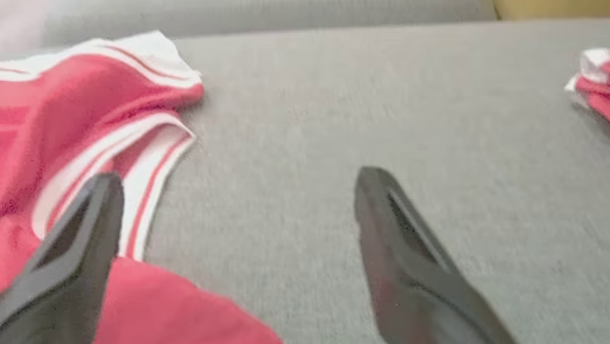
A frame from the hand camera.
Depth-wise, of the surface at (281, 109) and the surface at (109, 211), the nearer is the surface at (109, 211).
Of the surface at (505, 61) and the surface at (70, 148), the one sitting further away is the surface at (505, 61).
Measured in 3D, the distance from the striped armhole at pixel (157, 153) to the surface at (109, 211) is 21.6 cm.
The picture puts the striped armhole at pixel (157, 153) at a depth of 30.5 cm.
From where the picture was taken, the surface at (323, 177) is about 29.4 cm away.
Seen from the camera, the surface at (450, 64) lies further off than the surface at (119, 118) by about 8.7 cm.
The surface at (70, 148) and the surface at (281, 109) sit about 12.5 cm from each other.
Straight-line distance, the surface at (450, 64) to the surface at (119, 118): 22.3 cm.
